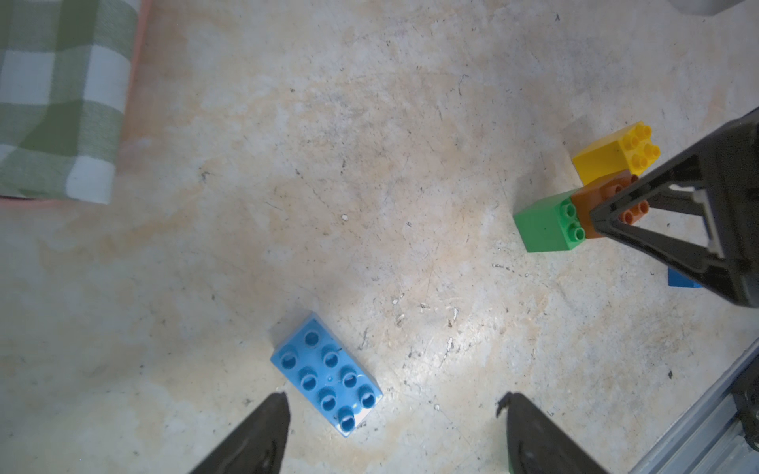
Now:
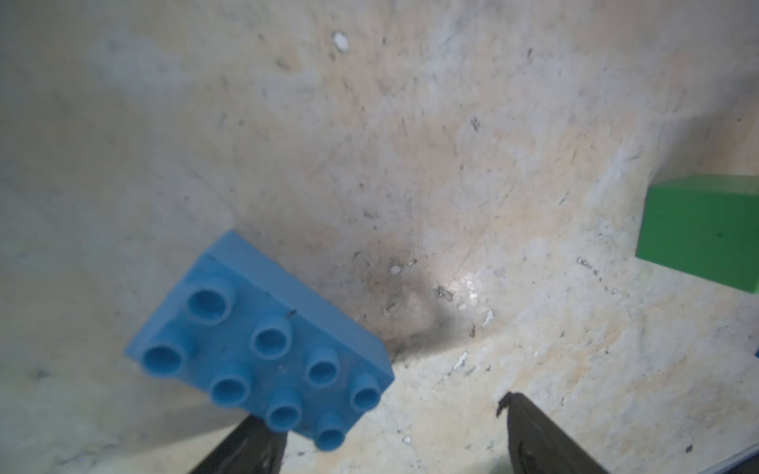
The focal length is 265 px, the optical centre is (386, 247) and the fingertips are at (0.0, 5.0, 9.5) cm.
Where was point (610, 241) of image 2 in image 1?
[506, 249]
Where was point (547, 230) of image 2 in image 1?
[466, 256]
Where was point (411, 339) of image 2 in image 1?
[416, 337]
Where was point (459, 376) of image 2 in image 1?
[453, 354]
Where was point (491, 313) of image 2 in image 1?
[456, 309]
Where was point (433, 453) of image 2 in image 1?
[458, 415]
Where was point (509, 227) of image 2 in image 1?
[445, 261]
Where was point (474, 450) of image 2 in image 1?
[486, 408]
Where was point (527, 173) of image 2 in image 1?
[443, 234]
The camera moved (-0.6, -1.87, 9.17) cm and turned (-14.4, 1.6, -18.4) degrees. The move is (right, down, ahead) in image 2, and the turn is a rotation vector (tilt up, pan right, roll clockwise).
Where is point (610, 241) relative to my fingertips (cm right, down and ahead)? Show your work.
Match in image 1: (506, 249)
Lens distortion: small
Corrected for the turn = (506, 249) rotated by (14.4, -1.6, 18.4) degrees = (503, 220)
Parallax in x = 503 - 610 = -107 px
Pixels from centre = 503 - 386 = 117 px
Depth = (focal length × move right - pixels from centre × move ahead) / parallax = (265 × (-0.6) - 117 × 9.17) / (-107) = (-159 - 1072.89) / (-107) = -1231.89 / (-107) = 11.5 cm
Right of the camera = (x - centre x) × depth / focal length = (610 - 386) × 11.5 / 265 = 9.7 cm
Down from the camera = (y - centre y) × depth / focal length = (241 - 247) × 11.5 / 265 = -0.3 cm
Offset = (right, down, depth) - fingertips = (9.7, -0.3, 11.5) - (0.0, 5.0, 9.5) = (9.7, -5.3, 2.0) cm
Between the fingers? no
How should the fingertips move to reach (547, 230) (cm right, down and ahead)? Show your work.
Match in image 1: (466, 256)
Lens distortion: small
Corrected for the turn = (466, 256) rotated by (14.4, -1.6, 18.4) degrees = (463, 214)
Parallax in x = 463 - 547 = -84 px
Pixels from centre = 463 - 386 = 77 px
Depth = (focal length × move right - pixels from centre × move ahead) / parallax = (265 × (-0.6) - 77 × 9.17) / (-84) = (-159 - 706.09) / (-84) = -865.09 / (-84) = 10.3 cm
Right of the camera = (x - centre x) × depth / focal length = (547 - 386) × 10.3 / 265 = 6.3 cm
Down from the camera = (y - centre y) × depth / focal length = (230 - 247) × 10.3 / 265 = -0.7 cm
Offset = (right, down, depth) - fingertips = (6.3, -0.7, 10.3) - (0.0, 5.0, 9.5) = (6.3, -5.7, 0.8) cm
Between the fingers? no
